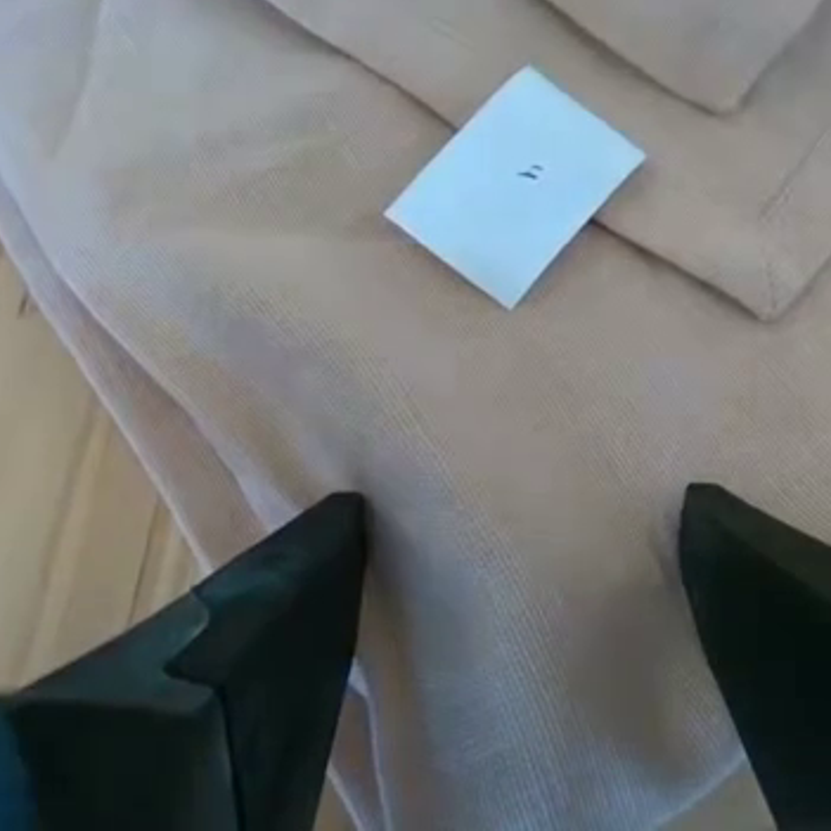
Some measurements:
If the towel at 481,453 had to go to where the small white tag at 514,181 is, what would the move be in the camera's left/right, up/down and forward/back directions? Give it in cm. Positive means right and down and forward.
Answer:
[+0.5, -4.2, +0.9]
Considering the gripper fingers open to 6.3 cm, is the small white tag narrow enough to fit between them? Write 1 for yes and 0 for no.
Answer:
1
